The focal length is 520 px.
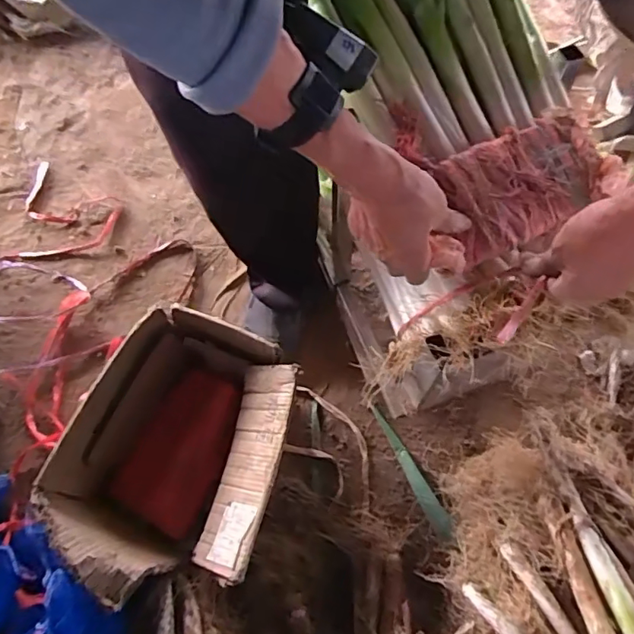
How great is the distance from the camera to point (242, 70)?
309 mm

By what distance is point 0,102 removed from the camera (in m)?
1.293

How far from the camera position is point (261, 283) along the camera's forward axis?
36.71 inches

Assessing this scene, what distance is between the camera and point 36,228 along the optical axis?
1.113m

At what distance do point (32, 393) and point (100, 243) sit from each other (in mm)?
329

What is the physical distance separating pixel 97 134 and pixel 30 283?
15.93 inches

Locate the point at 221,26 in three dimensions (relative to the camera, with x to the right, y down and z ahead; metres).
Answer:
(-0.053, -0.162, 0.293)

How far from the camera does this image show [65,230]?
3.629 ft

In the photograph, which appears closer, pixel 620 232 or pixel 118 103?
pixel 620 232

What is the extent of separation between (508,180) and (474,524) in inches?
17.57

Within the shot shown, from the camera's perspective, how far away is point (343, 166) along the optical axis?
379mm

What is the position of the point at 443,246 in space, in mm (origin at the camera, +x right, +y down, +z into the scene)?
(119, -66, 493)

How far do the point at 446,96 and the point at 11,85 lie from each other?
1218 mm

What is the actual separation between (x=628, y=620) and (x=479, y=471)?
0.878 ft

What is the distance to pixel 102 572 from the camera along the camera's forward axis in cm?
65.1

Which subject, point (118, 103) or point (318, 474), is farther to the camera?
point (118, 103)

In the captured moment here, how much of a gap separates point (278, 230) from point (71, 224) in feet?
1.594

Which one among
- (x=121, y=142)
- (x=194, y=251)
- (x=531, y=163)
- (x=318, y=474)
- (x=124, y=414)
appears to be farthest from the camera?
(x=121, y=142)

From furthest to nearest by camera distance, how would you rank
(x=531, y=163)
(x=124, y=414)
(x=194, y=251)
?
(x=194, y=251) > (x=124, y=414) > (x=531, y=163)

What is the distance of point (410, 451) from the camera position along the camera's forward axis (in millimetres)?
887

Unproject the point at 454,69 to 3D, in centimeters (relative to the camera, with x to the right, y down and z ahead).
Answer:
(15.7, -28.2, 59.7)

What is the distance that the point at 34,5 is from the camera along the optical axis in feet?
4.532

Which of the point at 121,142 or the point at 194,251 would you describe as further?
the point at 121,142
